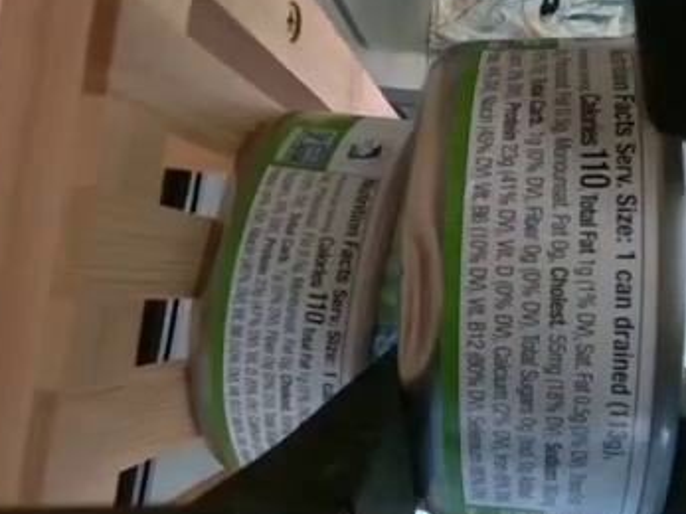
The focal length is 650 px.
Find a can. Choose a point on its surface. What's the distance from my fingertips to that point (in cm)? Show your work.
Where the fingertips would meet: pixel (500, 374), depth: about 10.9 cm
Can: pixel (544, 285), depth: about 7.8 cm
Ahead = object depth - fingertip depth = 7.8 - 10.9 = -3.1 cm
Right of the fingertips: about 0.2 cm
Down from the fingertips: about -1.6 cm
Distance = sqrt(ahead^2 + right^2 + down^2) = sqrt((-3.1)^2 + 0.2^2 + (-1.6)^2) = 3.5 cm
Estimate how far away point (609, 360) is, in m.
0.077
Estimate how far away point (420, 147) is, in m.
0.085
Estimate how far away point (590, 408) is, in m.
0.077
